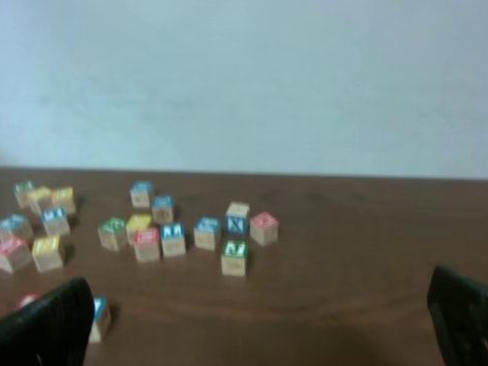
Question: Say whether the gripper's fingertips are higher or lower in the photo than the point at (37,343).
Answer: higher

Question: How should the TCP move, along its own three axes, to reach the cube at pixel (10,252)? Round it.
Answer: 31 centimetres left, then 18 centimetres down, then 26 centimetres forward

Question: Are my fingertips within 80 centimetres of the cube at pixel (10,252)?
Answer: yes

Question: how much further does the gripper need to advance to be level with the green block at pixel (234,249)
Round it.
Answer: 28 centimetres

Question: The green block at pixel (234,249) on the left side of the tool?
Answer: yes

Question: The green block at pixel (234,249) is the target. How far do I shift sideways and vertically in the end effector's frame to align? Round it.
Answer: 3 centimetres left, then 18 centimetres down

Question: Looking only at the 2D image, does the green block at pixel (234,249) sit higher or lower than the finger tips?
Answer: higher

